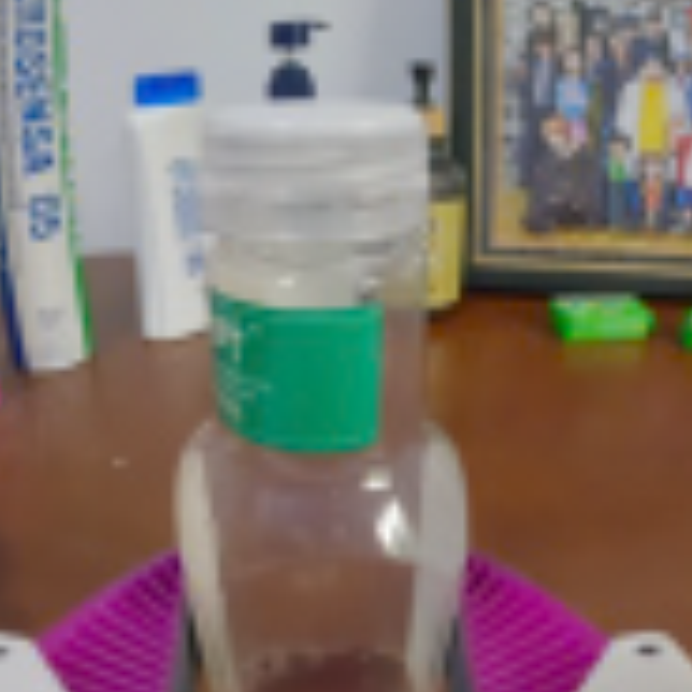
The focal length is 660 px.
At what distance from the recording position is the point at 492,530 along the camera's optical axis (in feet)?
1.012

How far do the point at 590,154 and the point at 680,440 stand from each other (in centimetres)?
28.8

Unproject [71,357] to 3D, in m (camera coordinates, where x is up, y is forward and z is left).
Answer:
(-0.011, 0.455, 0.202)

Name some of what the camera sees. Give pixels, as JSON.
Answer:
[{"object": "clear bottle", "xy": [319, 515]}]

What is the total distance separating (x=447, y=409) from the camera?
40.9 cm

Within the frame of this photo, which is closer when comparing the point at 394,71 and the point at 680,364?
the point at 680,364

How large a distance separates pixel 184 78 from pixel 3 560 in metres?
0.348

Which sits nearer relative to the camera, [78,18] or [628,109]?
[628,109]

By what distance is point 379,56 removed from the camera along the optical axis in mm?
593

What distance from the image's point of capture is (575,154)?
0.544 metres

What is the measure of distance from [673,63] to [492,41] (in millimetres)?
175

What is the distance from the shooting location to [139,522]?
0.310m

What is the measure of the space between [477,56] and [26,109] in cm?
36.9

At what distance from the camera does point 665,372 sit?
447 millimetres

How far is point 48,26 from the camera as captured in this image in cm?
35.5

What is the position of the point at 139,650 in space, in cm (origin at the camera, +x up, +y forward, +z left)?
(-5.4, 10.1, 3.5)

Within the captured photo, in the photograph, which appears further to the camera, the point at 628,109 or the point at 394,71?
the point at 394,71

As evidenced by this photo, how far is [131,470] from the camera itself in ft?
1.143
